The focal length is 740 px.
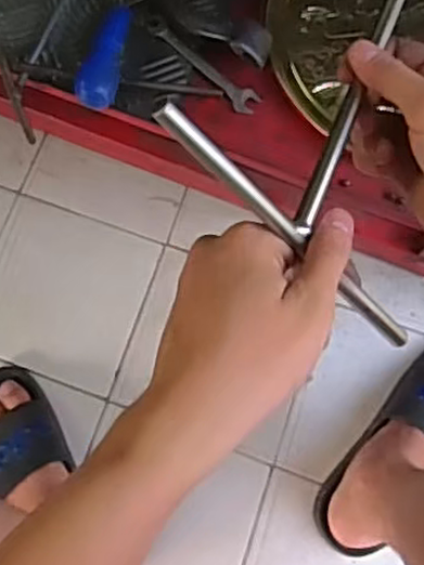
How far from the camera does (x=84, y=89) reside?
0.565m

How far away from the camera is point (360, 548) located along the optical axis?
0.788m

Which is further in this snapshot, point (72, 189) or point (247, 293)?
point (72, 189)

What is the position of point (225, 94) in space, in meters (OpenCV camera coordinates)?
(0.011, -0.158, 0.614)

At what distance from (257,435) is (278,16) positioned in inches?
18.54

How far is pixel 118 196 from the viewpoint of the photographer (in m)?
0.911

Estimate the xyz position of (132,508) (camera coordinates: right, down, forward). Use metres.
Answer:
(-0.031, 0.085, 0.294)

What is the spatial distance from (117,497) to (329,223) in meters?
0.155

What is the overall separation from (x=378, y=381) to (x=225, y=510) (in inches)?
8.72

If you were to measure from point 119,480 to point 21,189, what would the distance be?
687mm

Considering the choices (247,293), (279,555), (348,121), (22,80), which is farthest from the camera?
(279,555)

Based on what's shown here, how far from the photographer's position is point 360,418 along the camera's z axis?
86.8 centimetres

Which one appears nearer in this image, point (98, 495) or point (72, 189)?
point (98, 495)

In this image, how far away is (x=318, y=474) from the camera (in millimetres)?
859

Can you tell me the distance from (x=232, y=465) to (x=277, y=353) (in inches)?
22.35

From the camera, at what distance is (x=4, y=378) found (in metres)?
0.855

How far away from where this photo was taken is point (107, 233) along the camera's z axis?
0.903 m

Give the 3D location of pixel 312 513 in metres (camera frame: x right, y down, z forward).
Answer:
(0.106, 0.244, 0.848)

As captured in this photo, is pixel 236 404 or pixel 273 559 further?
pixel 273 559

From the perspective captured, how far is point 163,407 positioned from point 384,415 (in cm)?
59.2

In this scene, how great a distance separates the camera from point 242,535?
2.797 feet

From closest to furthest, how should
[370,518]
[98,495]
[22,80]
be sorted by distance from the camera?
[98,495] → [22,80] → [370,518]

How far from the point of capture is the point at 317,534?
845mm
